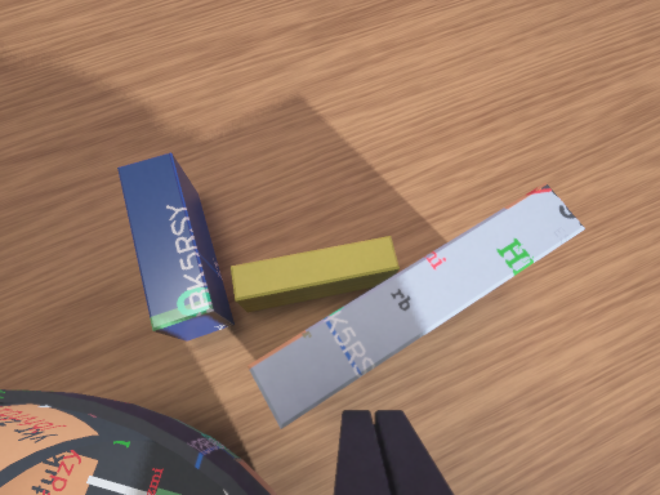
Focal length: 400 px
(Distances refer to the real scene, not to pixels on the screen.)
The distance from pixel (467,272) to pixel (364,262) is 46 mm.
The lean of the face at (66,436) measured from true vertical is 22 deg.
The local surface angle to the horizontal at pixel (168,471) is 0 deg.
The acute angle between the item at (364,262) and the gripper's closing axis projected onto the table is 12 deg.
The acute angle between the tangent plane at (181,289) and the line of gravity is 90 deg.
